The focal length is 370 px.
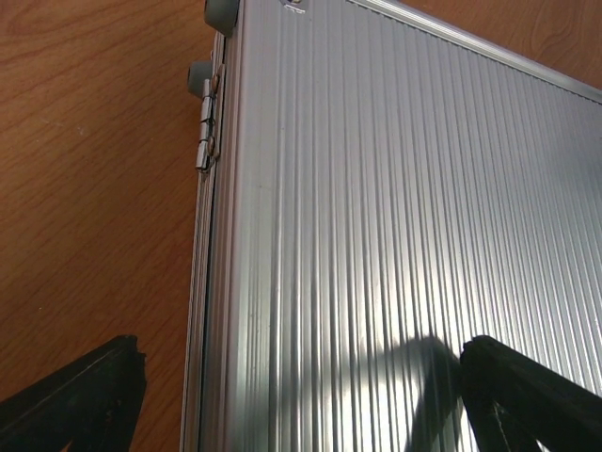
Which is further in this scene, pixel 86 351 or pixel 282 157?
pixel 86 351

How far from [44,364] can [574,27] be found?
17.06 inches

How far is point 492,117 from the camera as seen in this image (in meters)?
0.128

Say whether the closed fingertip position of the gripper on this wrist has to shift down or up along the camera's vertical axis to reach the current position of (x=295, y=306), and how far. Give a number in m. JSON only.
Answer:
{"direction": "up", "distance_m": 0.018}

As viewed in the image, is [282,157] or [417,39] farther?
[417,39]

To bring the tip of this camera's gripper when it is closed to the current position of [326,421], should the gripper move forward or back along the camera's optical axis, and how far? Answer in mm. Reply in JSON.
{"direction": "back", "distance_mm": 20}

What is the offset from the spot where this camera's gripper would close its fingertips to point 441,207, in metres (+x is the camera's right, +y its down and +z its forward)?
(0.040, -0.040, 0.011)

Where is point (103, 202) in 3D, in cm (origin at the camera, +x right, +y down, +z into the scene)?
(-6.9, -0.9, 12.9)

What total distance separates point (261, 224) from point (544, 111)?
12.9 cm

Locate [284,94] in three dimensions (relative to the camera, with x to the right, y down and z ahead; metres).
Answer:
(-0.003, -0.034, 0.093)

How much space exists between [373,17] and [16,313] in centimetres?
14.4

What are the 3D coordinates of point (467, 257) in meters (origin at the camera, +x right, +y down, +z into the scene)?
(0.048, 0.009, 0.105)

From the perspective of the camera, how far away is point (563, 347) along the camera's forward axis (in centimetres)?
10.7

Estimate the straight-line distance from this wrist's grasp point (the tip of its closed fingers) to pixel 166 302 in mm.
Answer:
59

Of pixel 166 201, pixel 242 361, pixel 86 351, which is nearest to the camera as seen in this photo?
pixel 242 361

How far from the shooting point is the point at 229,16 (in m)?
0.102

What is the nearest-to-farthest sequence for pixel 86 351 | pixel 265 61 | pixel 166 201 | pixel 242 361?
pixel 242 361
pixel 265 61
pixel 86 351
pixel 166 201

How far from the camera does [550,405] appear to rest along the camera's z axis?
62 millimetres

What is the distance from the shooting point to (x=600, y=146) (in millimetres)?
153

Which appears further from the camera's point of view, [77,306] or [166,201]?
[166,201]

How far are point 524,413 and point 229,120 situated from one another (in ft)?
0.289

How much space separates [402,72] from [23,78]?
5.14 inches

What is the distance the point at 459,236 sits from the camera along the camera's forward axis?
0.346 feet

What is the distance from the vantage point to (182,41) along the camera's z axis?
0.159m

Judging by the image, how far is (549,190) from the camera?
129 millimetres

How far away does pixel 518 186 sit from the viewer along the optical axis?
0.123m
